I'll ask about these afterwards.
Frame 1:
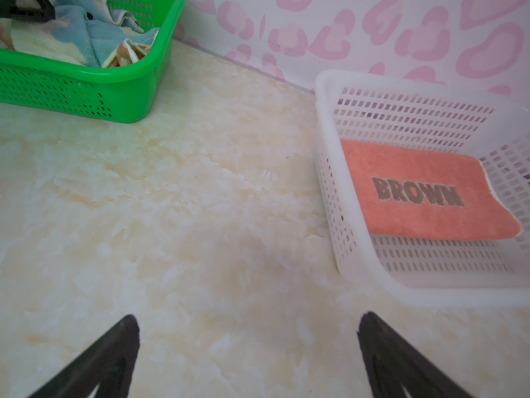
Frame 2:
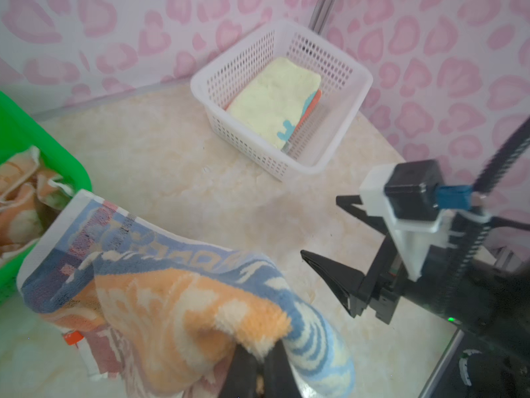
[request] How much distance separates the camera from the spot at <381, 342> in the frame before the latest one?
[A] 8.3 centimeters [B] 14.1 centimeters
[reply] [A] 8.3 centimeters
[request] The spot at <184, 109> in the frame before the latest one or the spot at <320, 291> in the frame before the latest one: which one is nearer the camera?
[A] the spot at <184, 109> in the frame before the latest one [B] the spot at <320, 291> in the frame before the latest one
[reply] [B] the spot at <320, 291> in the frame before the latest one
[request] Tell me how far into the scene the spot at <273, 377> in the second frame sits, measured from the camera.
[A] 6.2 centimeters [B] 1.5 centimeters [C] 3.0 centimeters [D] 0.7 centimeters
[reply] [A] 6.2 centimeters
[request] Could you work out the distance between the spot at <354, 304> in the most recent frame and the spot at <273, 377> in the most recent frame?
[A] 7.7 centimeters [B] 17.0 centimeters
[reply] [B] 17.0 centimeters
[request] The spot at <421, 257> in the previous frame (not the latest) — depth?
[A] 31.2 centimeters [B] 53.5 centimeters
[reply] [A] 31.2 centimeters
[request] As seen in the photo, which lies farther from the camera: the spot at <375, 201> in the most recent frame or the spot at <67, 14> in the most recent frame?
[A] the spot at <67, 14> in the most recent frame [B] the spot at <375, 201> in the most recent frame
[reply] [A] the spot at <67, 14> in the most recent frame
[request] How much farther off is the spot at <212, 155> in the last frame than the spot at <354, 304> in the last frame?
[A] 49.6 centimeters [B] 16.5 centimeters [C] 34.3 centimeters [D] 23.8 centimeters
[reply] [D] 23.8 centimeters
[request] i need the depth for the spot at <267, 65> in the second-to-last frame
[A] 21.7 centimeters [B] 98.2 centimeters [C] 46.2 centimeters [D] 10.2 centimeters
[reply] [C] 46.2 centimeters
